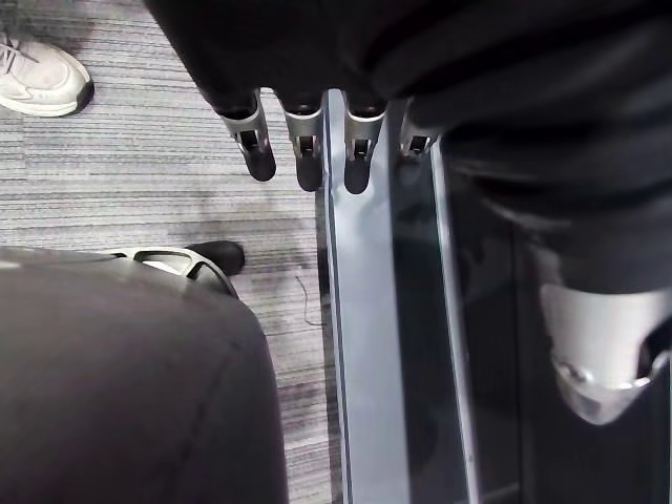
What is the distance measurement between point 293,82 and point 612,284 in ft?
0.296

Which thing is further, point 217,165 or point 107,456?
point 217,165

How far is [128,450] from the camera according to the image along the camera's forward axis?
0.265 feet

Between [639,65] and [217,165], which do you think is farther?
[217,165]

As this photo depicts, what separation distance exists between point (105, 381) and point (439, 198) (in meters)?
0.506

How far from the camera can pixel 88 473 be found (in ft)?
0.237

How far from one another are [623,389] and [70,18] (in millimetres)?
784

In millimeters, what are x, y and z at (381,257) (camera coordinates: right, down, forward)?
(56, -6, 496)

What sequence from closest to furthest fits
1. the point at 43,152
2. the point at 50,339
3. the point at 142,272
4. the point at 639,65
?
the point at 639,65, the point at 50,339, the point at 142,272, the point at 43,152

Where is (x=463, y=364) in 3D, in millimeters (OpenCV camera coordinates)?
(196, 172, 532)

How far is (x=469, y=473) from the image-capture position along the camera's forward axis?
548 millimetres

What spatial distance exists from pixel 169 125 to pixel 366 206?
361 millimetres

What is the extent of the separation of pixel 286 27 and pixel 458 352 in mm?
543

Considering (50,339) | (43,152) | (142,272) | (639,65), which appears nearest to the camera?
(639,65)

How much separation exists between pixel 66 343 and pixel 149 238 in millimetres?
531

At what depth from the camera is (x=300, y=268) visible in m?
0.595

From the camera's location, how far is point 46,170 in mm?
493

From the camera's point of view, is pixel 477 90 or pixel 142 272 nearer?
pixel 477 90

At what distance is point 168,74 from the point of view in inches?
21.11

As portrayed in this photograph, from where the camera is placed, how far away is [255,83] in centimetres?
8.0

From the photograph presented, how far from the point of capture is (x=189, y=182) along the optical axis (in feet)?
1.790

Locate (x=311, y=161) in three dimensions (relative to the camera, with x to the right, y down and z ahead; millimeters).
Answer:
(-18, -52, 165)

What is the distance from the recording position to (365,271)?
1.605ft
